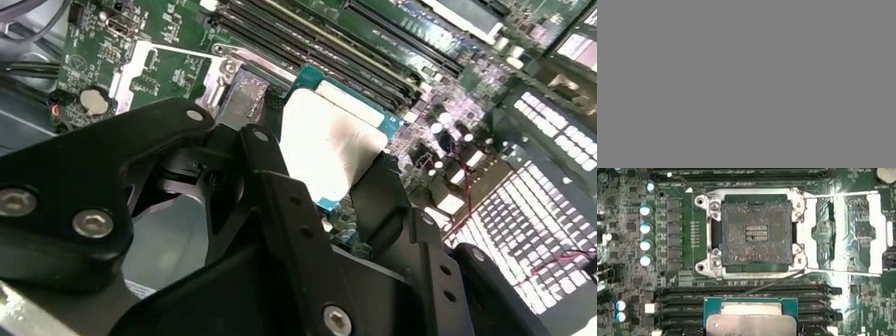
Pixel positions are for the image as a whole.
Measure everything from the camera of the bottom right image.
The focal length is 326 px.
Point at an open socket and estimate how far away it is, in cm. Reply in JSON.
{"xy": [754, 231], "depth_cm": 27.2}
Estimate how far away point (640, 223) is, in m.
0.271
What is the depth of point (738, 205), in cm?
27.2
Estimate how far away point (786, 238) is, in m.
0.271
